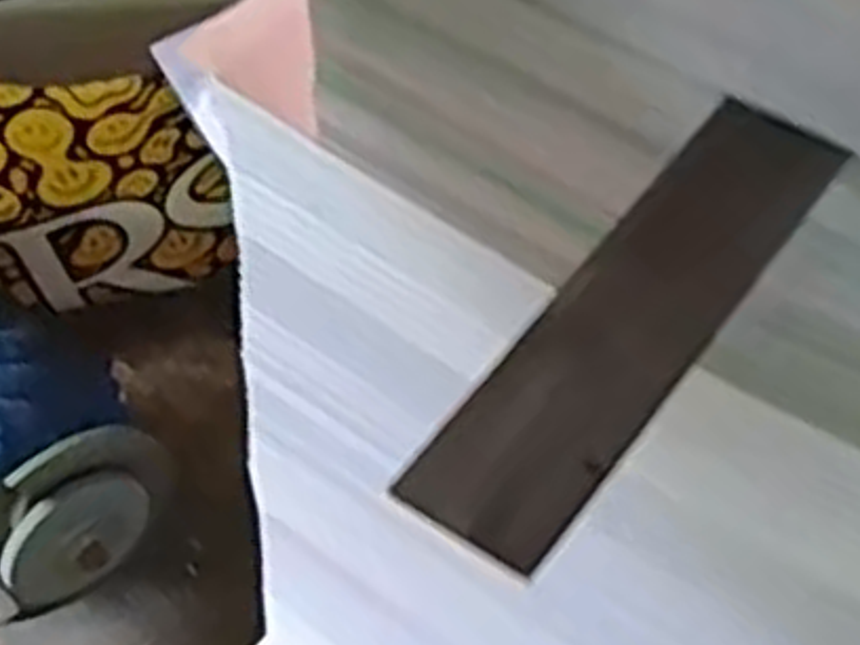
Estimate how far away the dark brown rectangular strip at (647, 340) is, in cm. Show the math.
Opposite edges: (789, 122), (456, 536)
Physical span ~ 7.8 cm
Apparent span = sqrt((789 - 456)**2 + (536 - 122)**2) = 531 px
Focal length ~ 1390 px
Depth = focal length * physical span / apparent span = 1390 * 7.8 / 531 = 20.4 cm
